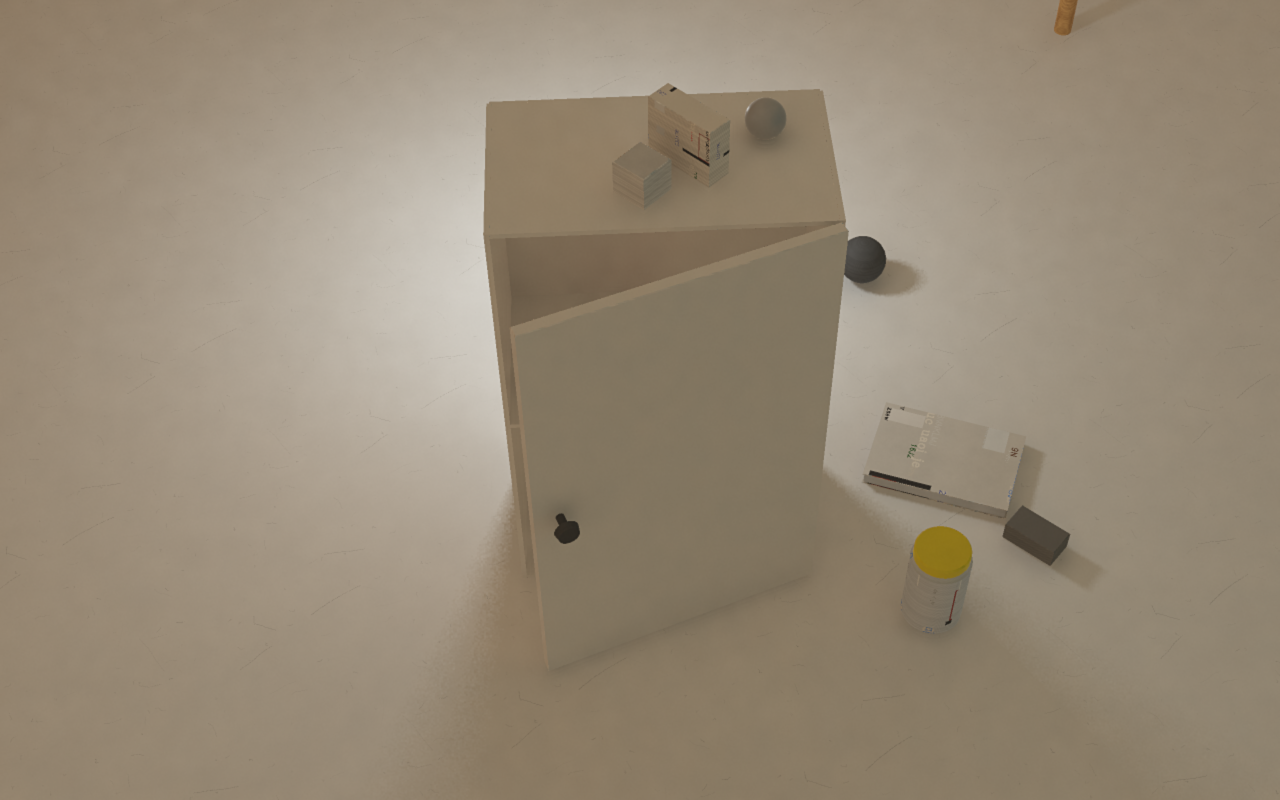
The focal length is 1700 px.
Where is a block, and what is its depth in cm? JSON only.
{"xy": [1036, 535], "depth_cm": 209.2}
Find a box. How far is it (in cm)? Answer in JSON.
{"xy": [689, 134], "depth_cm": 166.4}
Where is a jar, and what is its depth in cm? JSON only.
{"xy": [936, 579], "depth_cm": 195.1}
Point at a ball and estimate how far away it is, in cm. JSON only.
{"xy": [864, 259], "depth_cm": 236.8}
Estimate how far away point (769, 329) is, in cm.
171.1
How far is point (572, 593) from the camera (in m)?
1.91
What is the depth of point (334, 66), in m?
2.75
